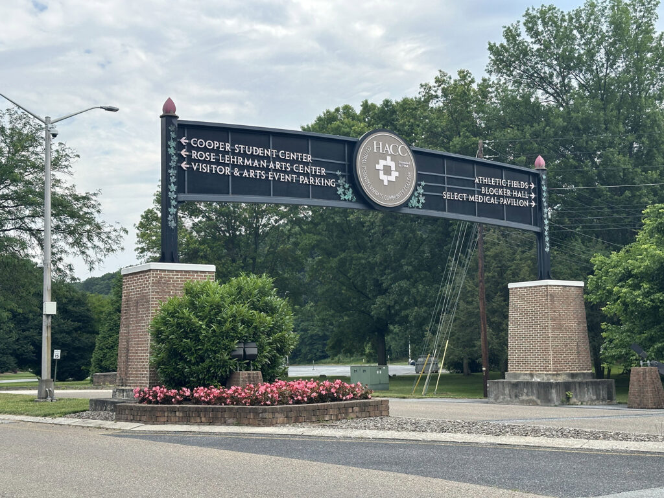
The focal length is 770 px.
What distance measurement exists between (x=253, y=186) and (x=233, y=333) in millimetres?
5390

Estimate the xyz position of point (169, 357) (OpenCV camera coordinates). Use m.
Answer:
(-3.97, 2.66, 18.86)

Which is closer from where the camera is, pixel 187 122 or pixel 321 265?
pixel 187 122

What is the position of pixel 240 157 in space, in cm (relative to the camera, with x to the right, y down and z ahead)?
(-260, -262, 2205)

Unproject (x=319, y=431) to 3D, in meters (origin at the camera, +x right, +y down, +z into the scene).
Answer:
(-0.24, 3.48, 14.68)

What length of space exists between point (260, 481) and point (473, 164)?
20.0 meters

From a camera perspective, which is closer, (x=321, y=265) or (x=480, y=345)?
(x=480, y=345)

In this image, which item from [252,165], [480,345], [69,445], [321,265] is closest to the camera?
[69,445]

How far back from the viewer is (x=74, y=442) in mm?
13969

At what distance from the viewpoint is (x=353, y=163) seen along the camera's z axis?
24047mm

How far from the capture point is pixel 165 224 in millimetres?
20609

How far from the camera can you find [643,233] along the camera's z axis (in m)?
33.1

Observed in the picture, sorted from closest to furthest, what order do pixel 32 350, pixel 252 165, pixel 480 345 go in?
pixel 252 165 < pixel 480 345 < pixel 32 350

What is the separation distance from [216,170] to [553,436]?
39.8 feet

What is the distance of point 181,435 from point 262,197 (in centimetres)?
892

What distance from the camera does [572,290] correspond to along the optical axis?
27.8m

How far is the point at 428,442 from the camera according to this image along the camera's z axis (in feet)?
43.5

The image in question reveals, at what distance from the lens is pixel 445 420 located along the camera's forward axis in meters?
17.3

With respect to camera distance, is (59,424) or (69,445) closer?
(69,445)

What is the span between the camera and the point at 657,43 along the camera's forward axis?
5184 cm

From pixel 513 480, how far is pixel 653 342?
939 inches

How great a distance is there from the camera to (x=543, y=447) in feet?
40.4

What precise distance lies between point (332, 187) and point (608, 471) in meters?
15.2
